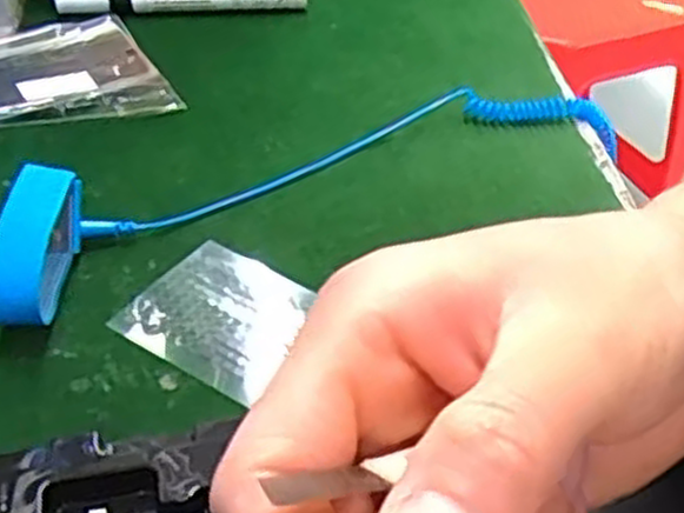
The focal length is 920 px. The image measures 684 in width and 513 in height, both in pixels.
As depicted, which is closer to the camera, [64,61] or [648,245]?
[648,245]

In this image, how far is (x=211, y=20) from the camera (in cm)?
53.4

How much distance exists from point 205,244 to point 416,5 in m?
0.247

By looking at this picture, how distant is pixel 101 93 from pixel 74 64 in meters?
0.034

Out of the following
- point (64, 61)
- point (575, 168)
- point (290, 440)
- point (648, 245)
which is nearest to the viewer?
point (290, 440)

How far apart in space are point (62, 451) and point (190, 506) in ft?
0.129

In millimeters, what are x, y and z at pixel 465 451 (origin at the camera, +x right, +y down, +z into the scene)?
(19, 30, 142)

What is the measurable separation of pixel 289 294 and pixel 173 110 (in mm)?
144

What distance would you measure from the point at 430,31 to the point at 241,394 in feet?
0.932

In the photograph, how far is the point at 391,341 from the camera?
16.4cm

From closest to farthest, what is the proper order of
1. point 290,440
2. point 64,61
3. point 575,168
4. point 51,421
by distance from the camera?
point 290,440
point 51,421
point 575,168
point 64,61

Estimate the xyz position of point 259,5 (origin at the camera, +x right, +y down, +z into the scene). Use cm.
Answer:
(-4.8, -14.8, 53.8)

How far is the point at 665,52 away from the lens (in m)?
1.184

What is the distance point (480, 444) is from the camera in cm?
14.1

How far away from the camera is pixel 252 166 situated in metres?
0.430

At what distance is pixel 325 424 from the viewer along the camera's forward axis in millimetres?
156

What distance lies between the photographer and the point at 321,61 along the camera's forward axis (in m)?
0.510

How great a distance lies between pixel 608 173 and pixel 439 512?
0.327m

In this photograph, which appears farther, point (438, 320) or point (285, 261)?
point (285, 261)

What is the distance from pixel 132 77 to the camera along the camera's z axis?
1.541 ft

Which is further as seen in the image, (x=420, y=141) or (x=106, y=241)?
(x=420, y=141)

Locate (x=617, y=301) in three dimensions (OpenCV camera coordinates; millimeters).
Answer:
(50, 8, 165)

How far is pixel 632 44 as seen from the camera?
3.774 ft
